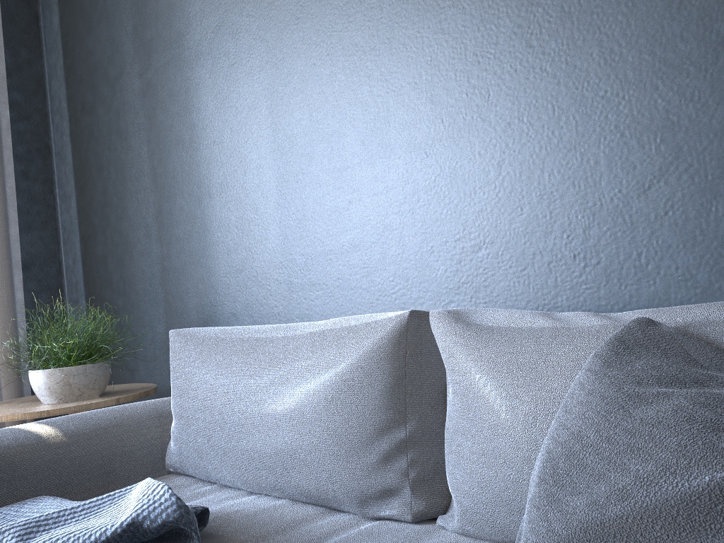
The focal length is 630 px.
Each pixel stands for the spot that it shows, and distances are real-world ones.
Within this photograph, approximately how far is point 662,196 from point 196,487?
47.1 inches

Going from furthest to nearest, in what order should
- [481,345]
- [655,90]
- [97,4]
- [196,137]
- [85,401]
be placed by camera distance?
1. [97,4]
2. [196,137]
3. [85,401]
4. [655,90]
5. [481,345]

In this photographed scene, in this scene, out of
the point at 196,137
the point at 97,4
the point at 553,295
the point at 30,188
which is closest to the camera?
the point at 553,295

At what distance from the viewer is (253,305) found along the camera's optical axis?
1949 mm

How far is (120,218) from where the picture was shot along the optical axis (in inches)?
98.8

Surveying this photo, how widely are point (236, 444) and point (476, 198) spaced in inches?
29.4

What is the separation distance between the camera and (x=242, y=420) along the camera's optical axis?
134 centimetres

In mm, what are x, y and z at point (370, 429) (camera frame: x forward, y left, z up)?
(1152, -15, -272)

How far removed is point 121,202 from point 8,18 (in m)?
1.14

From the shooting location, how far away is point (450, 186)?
143cm

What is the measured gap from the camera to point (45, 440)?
4.99ft

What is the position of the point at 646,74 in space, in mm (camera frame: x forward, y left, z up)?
(1131, -513, 373)

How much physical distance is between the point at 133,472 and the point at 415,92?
3.89ft

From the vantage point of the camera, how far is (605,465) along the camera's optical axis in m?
0.60

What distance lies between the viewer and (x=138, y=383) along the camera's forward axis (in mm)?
2287

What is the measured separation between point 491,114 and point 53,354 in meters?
1.50

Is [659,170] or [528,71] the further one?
[528,71]

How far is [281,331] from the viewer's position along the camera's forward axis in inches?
56.7

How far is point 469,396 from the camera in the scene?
969 millimetres

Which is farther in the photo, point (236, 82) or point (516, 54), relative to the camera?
point (236, 82)

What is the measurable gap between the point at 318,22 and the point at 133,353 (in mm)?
1490

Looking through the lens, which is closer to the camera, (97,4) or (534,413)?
(534,413)

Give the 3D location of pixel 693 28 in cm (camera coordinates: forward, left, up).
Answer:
(107, -57, 43)
